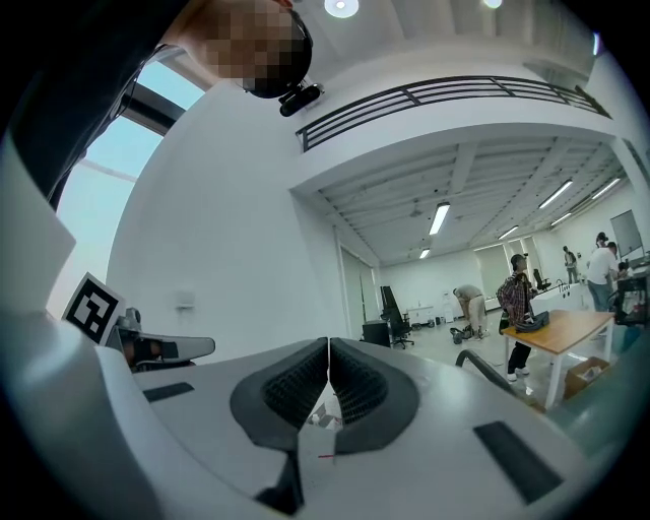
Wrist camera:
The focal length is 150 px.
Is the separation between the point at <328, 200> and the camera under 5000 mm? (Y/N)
Y
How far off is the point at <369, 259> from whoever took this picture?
483.0 cm
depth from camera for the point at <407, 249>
481.9 cm
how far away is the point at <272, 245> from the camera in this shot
117.4 cm
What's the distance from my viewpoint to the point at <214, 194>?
77.5 cm
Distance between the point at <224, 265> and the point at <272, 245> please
44.5 cm
